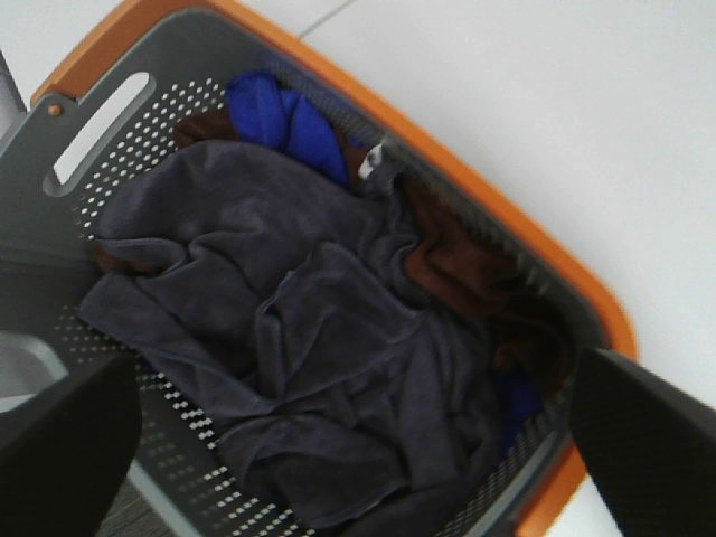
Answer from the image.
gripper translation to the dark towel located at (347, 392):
Left: 3 mm; down: 179 mm; forward: 247 mm
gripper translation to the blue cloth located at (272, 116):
Left: 58 mm; up: 14 mm; forward: 324 mm
